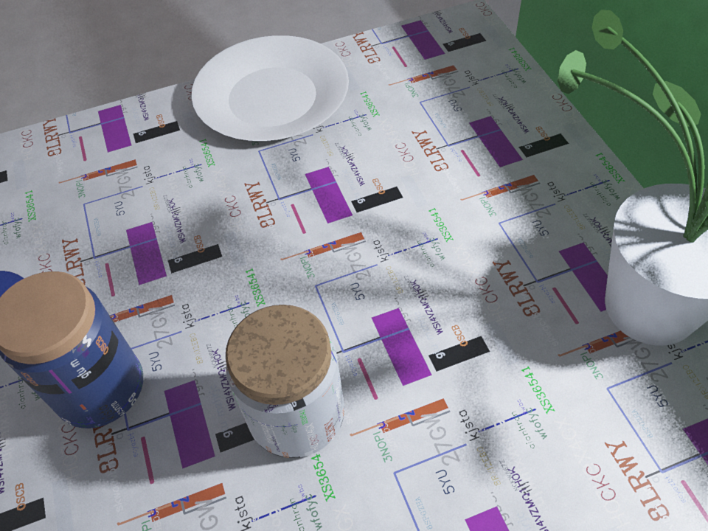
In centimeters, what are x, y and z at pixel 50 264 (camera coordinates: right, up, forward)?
(-29.9, 0.1, 68.6)

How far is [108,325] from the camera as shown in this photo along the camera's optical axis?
1.732 feet

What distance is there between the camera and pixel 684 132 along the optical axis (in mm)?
494

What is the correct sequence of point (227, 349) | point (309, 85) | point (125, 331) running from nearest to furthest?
1. point (227, 349)
2. point (125, 331)
3. point (309, 85)

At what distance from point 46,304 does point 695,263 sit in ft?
1.579

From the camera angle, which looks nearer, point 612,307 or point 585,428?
point 585,428

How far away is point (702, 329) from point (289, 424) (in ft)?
1.217

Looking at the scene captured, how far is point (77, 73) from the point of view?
193.2 cm

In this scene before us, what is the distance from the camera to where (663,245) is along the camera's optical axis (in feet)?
1.762

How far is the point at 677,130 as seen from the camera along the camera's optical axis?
72.9 cm

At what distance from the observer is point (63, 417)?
22.37 inches

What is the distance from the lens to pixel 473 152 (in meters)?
0.744

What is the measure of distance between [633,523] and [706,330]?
190 millimetres

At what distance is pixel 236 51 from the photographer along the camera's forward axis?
0.836m

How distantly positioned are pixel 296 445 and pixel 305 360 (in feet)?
0.292

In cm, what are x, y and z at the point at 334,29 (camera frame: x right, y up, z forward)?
(-5.6, 67.1, 198.5)

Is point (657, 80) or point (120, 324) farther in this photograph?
point (120, 324)
